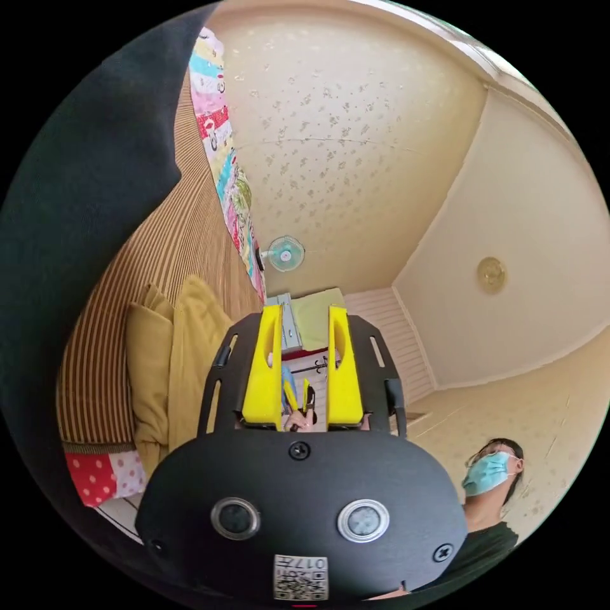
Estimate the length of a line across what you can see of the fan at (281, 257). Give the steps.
Real size ≈ 35.2 cm
Edge pixels: (275, 239), (286, 271)
Size in pixels = √((286 - 275)² + (271 - 239)²) = 34 px
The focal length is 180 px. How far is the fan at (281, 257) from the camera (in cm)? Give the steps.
Distance from the camera = focal length · real size / size in pixels = 180 · 35.2 / 34 = 186.4 cm
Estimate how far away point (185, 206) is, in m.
0.337
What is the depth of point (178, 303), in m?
0.285
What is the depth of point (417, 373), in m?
2.888
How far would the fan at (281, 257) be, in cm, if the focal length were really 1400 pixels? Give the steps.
Distance from the camera = focal length · real size / size in pixels = 1400 · 35.2 / 34 = 1449.4 cm
